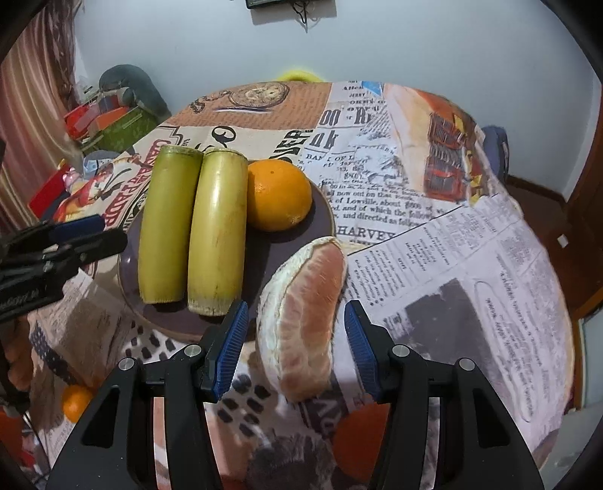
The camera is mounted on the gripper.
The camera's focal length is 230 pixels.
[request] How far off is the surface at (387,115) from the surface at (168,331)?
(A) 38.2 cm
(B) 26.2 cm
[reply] A
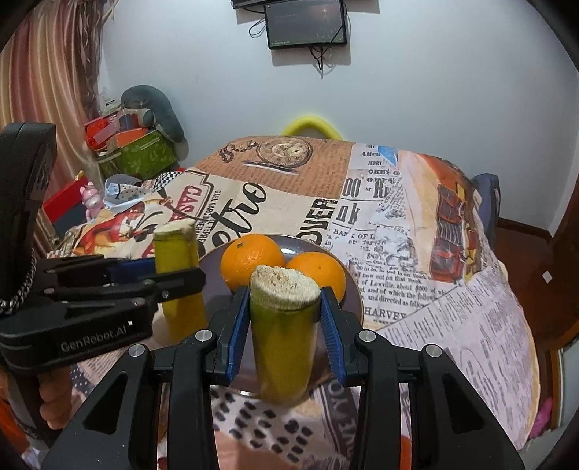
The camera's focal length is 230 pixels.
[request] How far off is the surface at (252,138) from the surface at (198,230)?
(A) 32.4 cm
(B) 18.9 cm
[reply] A
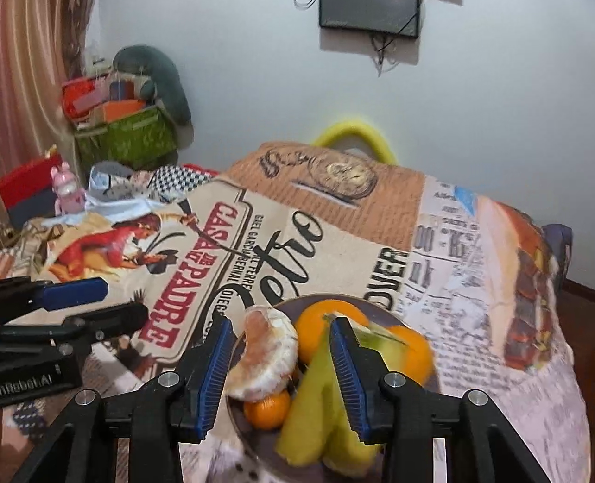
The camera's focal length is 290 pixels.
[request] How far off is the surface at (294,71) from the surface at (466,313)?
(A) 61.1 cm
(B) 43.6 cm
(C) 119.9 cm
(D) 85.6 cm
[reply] C
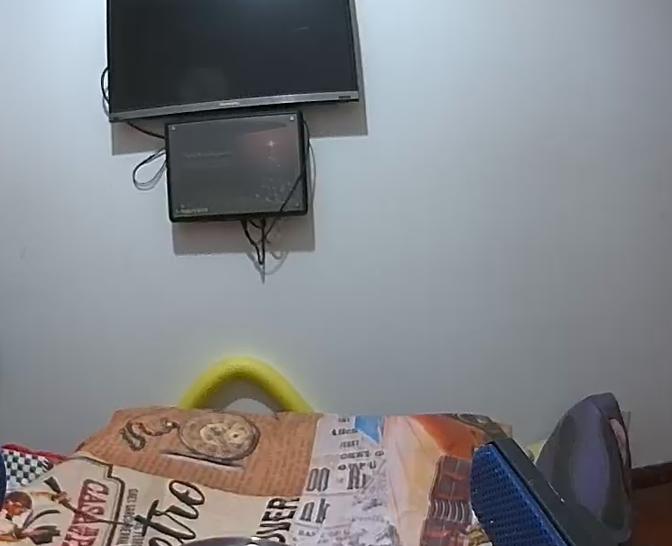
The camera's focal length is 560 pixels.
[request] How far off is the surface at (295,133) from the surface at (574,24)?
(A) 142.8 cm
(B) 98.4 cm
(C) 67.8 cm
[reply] B
